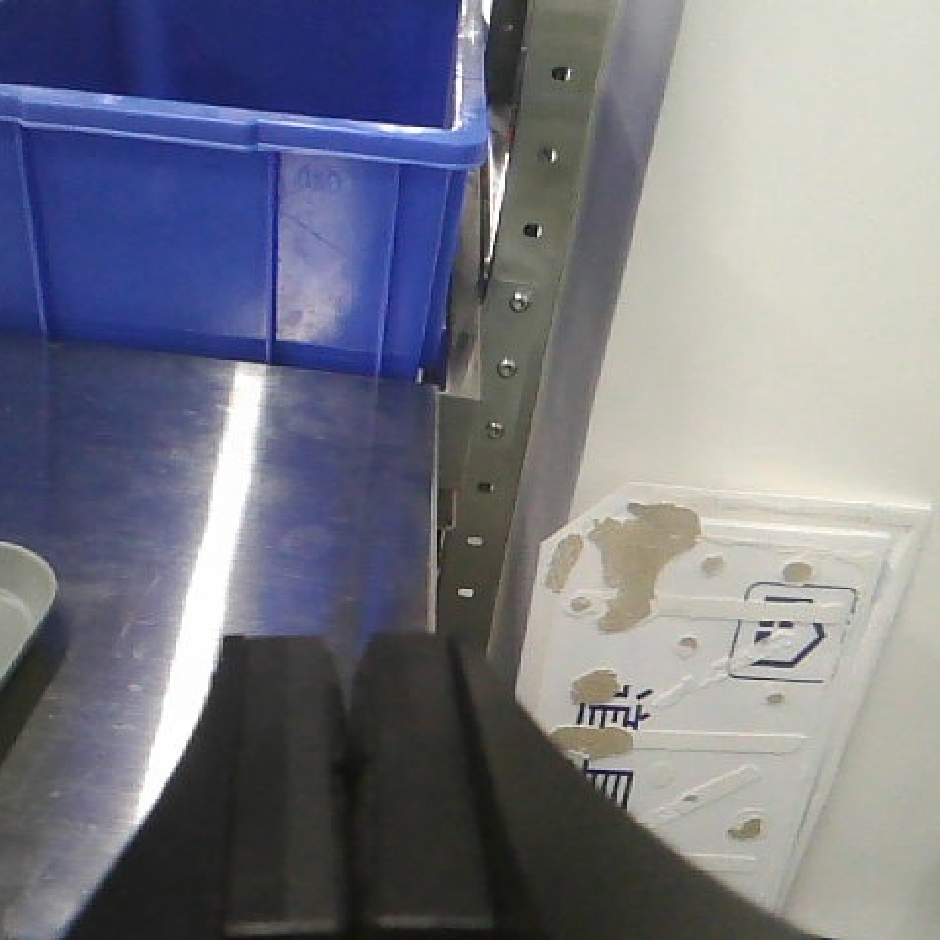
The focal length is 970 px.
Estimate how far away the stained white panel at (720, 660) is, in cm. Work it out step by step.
Real size ≈ 31.2 cm
Edges: (534, 591), (854, 710)
Size in the image = √((854 − 534)² + (710 − 591)²) = 341 px
Distance = focal length × real size / size in the image = 970 × 31.2 / 341 = 88.8 cm
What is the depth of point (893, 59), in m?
0.63
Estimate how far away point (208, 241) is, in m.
0.52
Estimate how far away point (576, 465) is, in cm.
77.7
